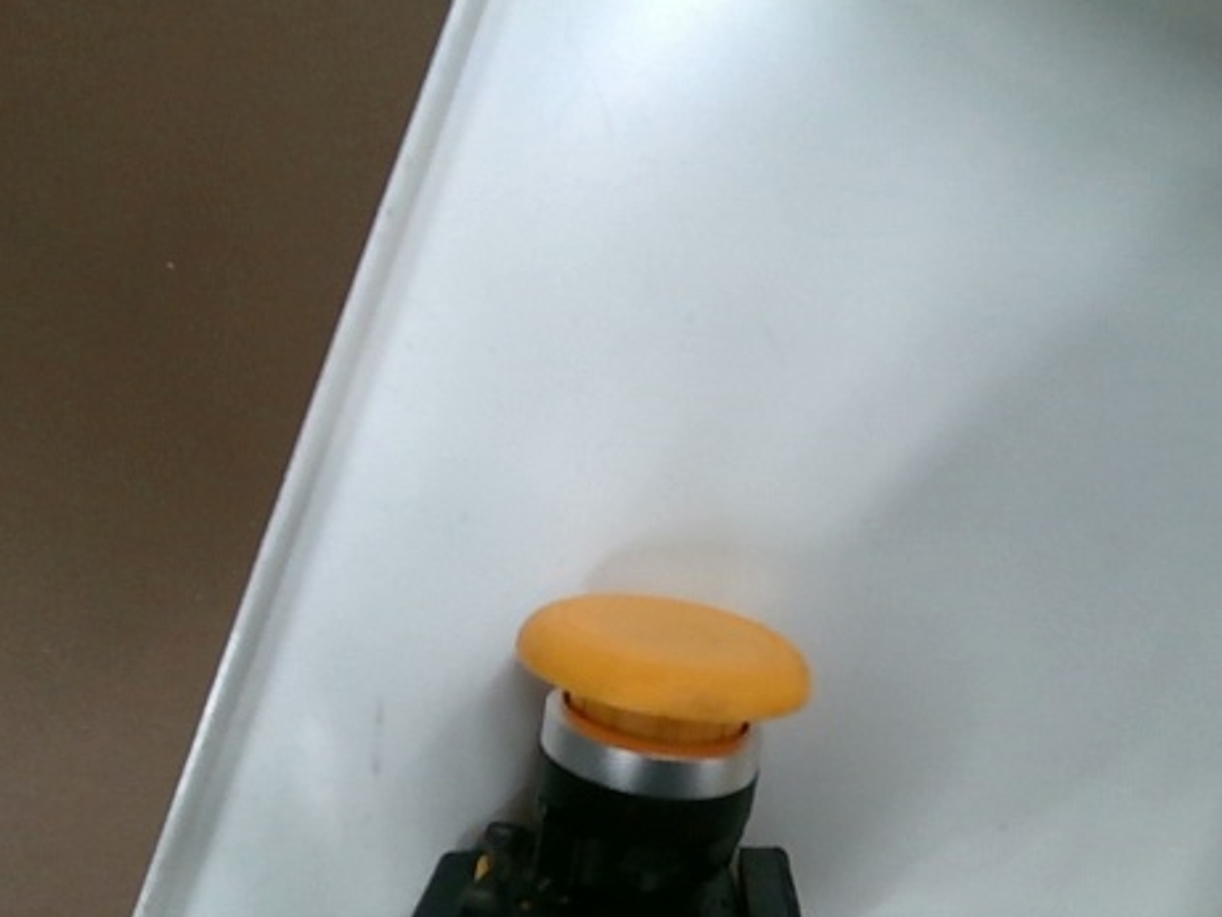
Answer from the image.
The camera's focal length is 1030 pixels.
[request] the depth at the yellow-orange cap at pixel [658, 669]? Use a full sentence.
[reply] The z-distance from the camera to the yellow-orange cap at pixel [658, 669] is 12.2 centimetres.
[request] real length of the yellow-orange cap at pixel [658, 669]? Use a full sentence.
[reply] The real-world length of the yellow-orange cap at pixel [658, 669] comes to approximately 3.7 centimetres.
